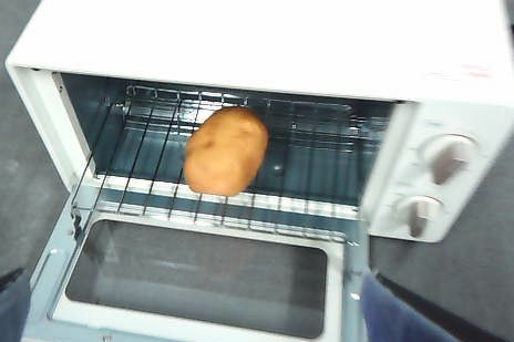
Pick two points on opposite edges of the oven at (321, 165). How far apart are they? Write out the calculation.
Physical span ≈ 35.3 cm
Edges: (47, 150), (483, 174)
Span in pixels = √((483 - 47)² + (174 - 150)²) = 437 px
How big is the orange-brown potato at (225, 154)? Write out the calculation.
Physical span ≈ 7.4 cm
Edges: (221, 194), (230, 108)
Span in pixels = √((230 - 221)² + (194 - 108)²) = 86 px
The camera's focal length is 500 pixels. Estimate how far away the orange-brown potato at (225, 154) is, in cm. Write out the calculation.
Distance = focal length × physical span / span in pixels = 500 × 7.4 / 86 = 43.0 cm
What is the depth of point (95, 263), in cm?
48.9
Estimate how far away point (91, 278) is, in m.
0.481
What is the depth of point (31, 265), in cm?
49.0
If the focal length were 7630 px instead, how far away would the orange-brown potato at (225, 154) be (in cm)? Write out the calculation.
Distance = focal length × physical span / span in pixels = 7630 × 7.4 / 86 = 656.5 cm
